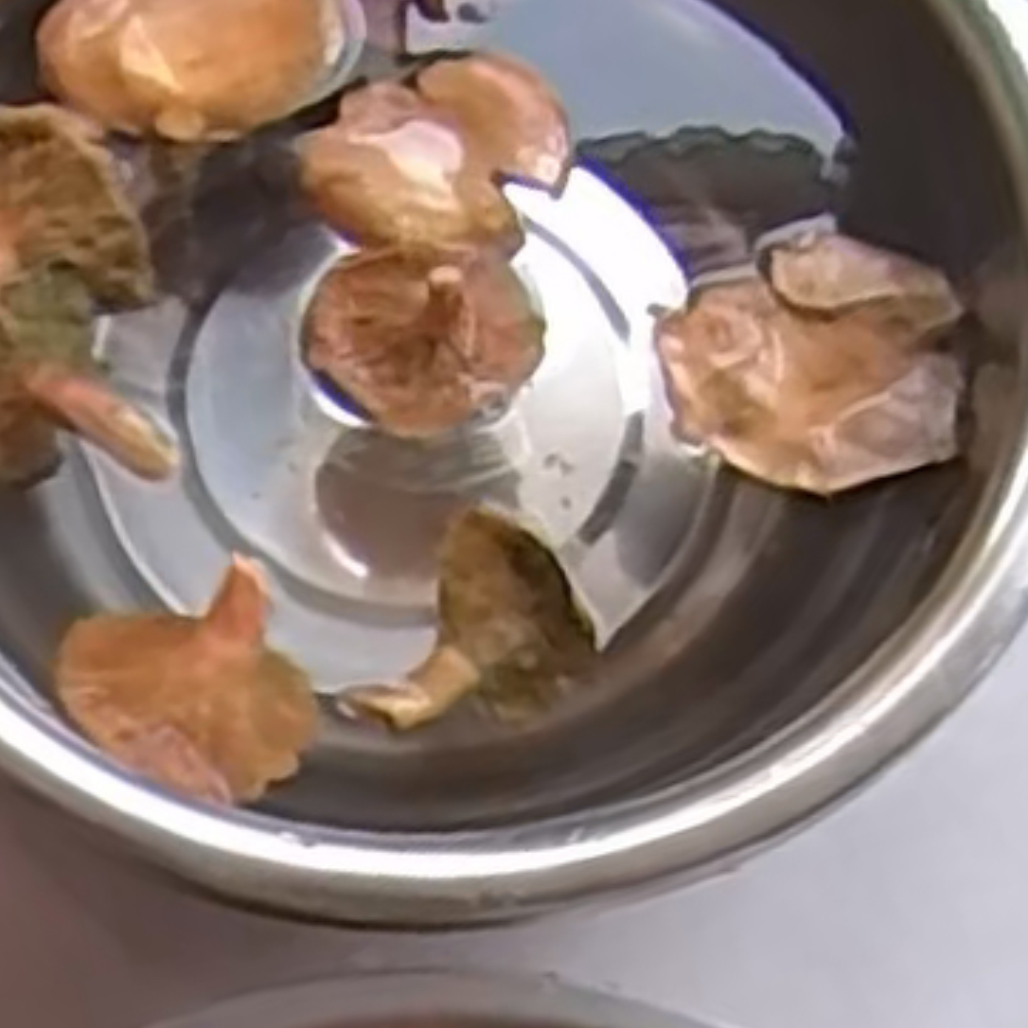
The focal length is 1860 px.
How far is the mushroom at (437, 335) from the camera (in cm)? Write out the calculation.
Edge pixels: (300, 345), (544, 345)
Physical span ≈ 6.5 cm
Apparent span = 544 - 300 = 244 px
Depth = focal length * physical span / apparent span = 1860 * 6.5 / 244 = 49.5 cm
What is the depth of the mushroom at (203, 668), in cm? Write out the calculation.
Edge pixels: (148, 613), (237, 807)
Physical span ≈ 5.4 cm
Apparent span = sqrt((237 - 148)^2 + (807 - 613)^2) = 213 px
Depth = focal length * physical span / apparent span = 1860 * 5.4 / 213 = 47.2 cm
